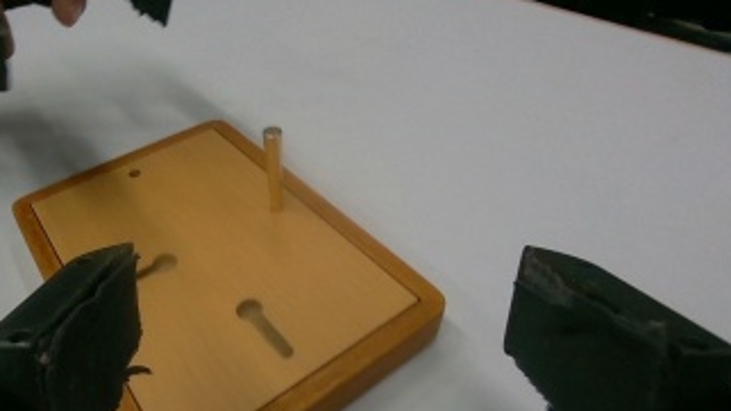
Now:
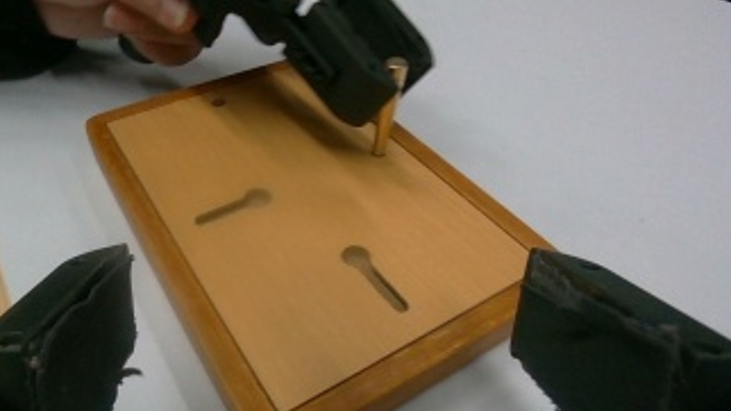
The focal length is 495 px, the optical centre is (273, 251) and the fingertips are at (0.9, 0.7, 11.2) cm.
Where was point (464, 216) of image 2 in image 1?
[350, 261]
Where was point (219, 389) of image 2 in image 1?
out of view
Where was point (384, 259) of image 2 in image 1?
[275, 310]
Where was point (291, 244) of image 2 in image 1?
[192, 303]
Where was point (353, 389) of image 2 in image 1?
out of view
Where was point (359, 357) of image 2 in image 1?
[246, 405]
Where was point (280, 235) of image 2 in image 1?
[182, 296]
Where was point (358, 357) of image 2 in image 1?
[245, 405]
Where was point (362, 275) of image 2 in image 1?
[253, 327]
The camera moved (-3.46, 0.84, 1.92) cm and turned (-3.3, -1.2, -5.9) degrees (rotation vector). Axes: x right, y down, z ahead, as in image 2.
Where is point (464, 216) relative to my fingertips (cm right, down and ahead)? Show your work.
Same point in image 1: (350, 261)
Lens distortion: small
With the camera's turn undone = (350, 261) rotated by (3.3, 1.2, 5.9) degrees = (361, 241)
Disparity in x = 361 - 464 = -103 px
Pixels from centre = 361 - 273 = 88 px
Depth = (focal length * move right - pixels from centre * move ahead) / disparity = (495 * (-3.46) - 88 * 1.92) / (-103) = (-1712.7 - 168.96) / (-103) = -1881.66 / (-103) = 18.3 cm
Right of the camera = (x - centre x) * depth / focal length = (464 - 273) * 18.3 / 495 = 7.1 cm
Down from the camera = (y - centre y) * depth / focal length = (216 - 251) * 18.3 / 495 = -1.3 cm
Offset = (right, down, depth) - fingertips = (7.1, -1.3, 18.3) - (0.9, 0.7, 11.2) = (6.2, -2.0, 7.1) cm
Between the fingers? no
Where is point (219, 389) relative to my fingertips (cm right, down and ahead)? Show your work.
Same point in image 1: out of view, so can't triangulate
Depth: about 14.4 cm
Right of the camera = (x - centre x) * depth / focal length = (219 - 273) * 14.4 / 495 = -1.6 cm
Down from the camera = (y - centre y) * depth / focal length = (389 - 251) * 14.4 / 495 = 4.0 cm
Offset = (right, down, depth) - fingertips = (-1.6, 4.0, 14.4) - (0.9, 0.7, 11.2) = (-2.5, 3.3, 3.2) cm
Between the fingers? no
